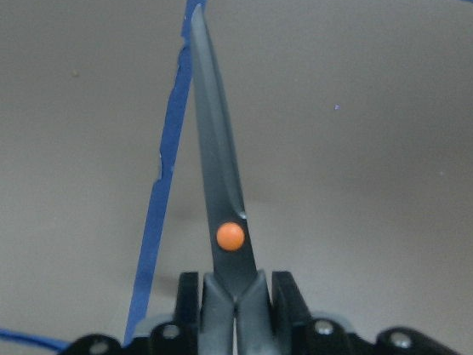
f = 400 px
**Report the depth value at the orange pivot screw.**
That's 14.6 cm.

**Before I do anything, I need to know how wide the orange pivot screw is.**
1.0 cm wide.

